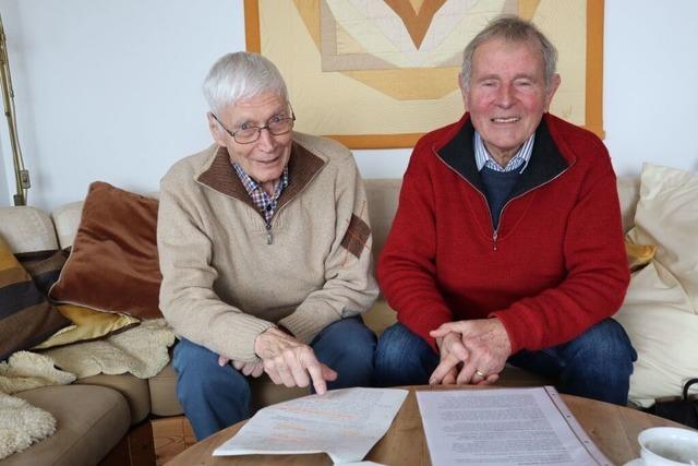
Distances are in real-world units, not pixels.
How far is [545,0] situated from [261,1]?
3.29 feet

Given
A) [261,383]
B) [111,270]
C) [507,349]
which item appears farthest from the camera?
[111,270]

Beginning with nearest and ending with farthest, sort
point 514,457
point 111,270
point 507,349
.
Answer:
point 514,457, point 507,349, point 111,270

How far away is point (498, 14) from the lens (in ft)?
6.73

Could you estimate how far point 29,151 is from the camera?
7.57 feet

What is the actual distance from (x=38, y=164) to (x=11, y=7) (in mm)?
591

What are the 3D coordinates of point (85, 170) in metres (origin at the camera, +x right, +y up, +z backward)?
(-1.04, 0.25, -2.31)

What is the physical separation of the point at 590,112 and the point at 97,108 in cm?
184

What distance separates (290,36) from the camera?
212 cm

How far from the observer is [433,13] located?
81.1 inches

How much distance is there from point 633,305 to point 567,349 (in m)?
0.40

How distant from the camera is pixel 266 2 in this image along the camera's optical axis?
6.94ft

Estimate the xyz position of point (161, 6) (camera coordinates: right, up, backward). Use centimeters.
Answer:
(-69, 84, -217)

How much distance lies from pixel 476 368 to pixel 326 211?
1.88 feet

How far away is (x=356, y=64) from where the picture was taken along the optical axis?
2121mm

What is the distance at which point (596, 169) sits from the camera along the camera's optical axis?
1344 mm

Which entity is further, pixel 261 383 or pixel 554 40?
pixel 554 40

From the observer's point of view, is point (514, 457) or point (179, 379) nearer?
point (514, 457)

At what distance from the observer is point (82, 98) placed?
225cm

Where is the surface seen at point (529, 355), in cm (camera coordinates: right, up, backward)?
(43, -29, -138)

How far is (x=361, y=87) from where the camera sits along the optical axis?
7.01 ft

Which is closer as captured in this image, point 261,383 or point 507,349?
point 507,349

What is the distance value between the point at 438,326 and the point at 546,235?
336 millimetres
